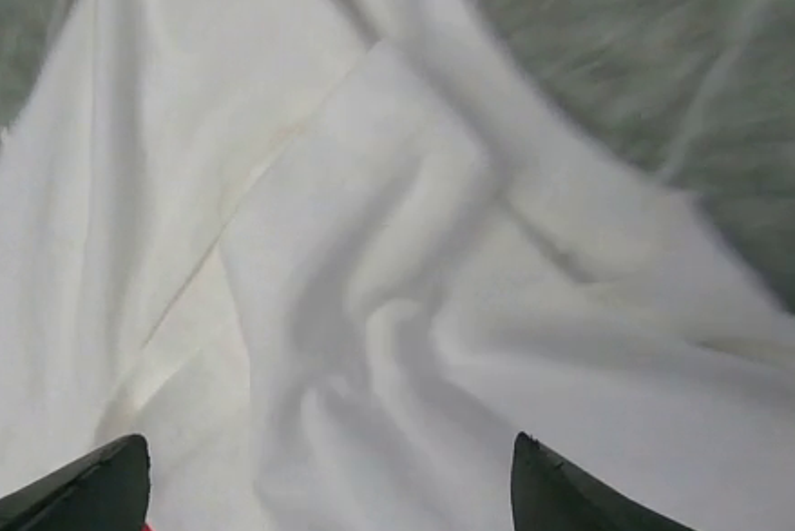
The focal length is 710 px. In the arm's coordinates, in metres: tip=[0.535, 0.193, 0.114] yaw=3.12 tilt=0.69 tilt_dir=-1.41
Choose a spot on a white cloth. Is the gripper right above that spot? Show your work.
White cloth: at (283, 232)
Where the gripper would land: (383, 363)
Error right in the picture ~ -0.034 m
Error up in the picture ~ 0.044 m
Picture right, in the arm's axes = (cos(yaw), sin(yaw)) = (cos(3.12), sin(3.12)) = (-1.000, 0.022)
Picture up, in the arm's axes = (-sin(yaw), cos(yaw)) = (-0.022, -1.000)
Move = error right * picture right + error up * picture up = -0.034 * (-1.000, 0.022) + 0.044 * (-0.022, -1.000) = (0.033, -0.045) m
Target = tip + move = (0.535, 0.193) + (0.033, -0.045) = (0.568, 0.148) m
Distance to move = sqrt(0.033**2 + (-0.045)**2) = 0.056 m
Lined up (within 0.02 m)? 0.056 >= 0.02, so no
